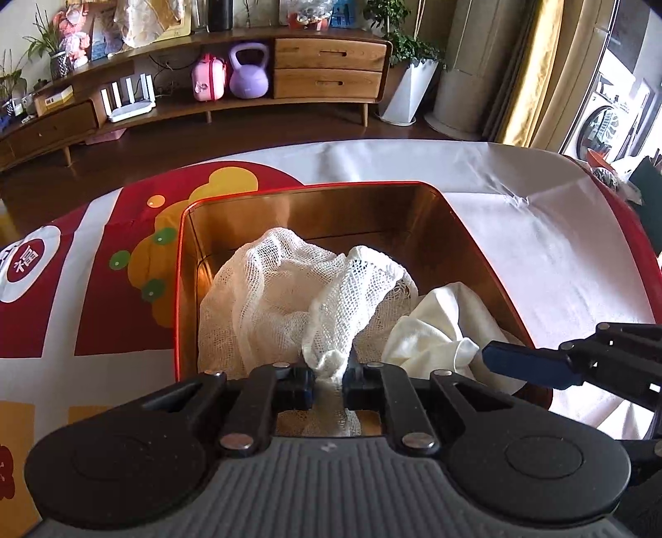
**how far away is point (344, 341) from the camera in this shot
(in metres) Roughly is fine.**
I'd say 0.12 metres.

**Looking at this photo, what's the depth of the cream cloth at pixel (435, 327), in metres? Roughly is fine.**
About 0.15 metres.

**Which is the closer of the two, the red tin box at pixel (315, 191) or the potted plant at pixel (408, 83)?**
The red tin box is the nearer one.

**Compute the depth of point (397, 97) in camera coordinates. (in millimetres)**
1312 millimetres from the camera.

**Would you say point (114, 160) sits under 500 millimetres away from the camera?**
No

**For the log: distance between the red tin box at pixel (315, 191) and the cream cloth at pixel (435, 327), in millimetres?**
Approximately 117 millimetres.

